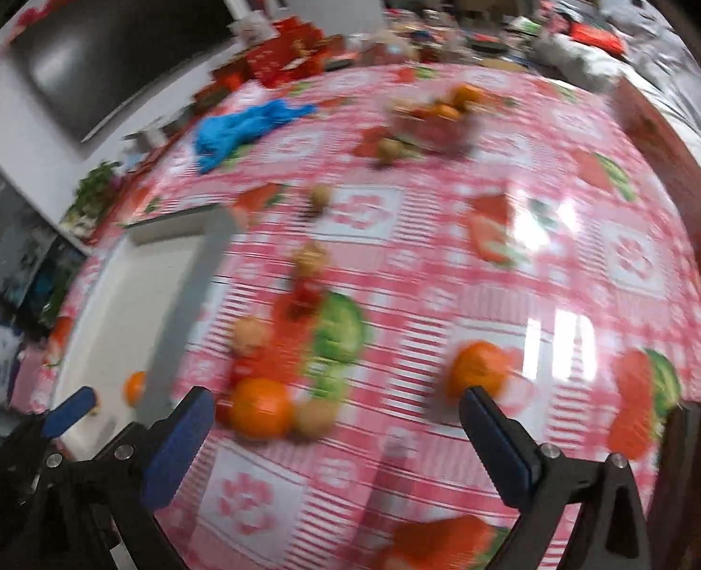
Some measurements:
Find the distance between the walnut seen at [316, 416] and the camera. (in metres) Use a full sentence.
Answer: The distance between the camera and the walnut seen at [316, 416] comes out to 0.145 m.
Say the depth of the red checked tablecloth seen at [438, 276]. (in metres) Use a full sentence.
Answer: The estimated depth of the red checked tablecloth seen at [438, 276] from the camera is 0.196 m.
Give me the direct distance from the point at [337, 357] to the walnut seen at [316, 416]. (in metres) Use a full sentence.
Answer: Measured point to point, the point at [337, 357] and the walnut seen at [316, 416] are 0.046 m apart.
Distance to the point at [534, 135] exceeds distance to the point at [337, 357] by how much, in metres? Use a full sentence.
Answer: The extra depth of the point at [534, 135] over the point at [337, 357] is 0.079 m.
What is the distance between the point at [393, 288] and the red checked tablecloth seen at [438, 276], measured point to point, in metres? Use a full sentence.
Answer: The red checked tablecloth seen at [438, 276] lies at a distance from the point at [393, 288] of about 0.033 m.
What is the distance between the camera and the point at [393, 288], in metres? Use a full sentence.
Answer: The camera is separated from the point at [393, 288] by 0.200 m.
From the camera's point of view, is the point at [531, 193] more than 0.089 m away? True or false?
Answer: True.
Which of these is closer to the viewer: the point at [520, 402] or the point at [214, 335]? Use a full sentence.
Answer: Looking at the point at [520, 402] and the point at [214, 335], what sits nearer the lens is the point at [520, 402].
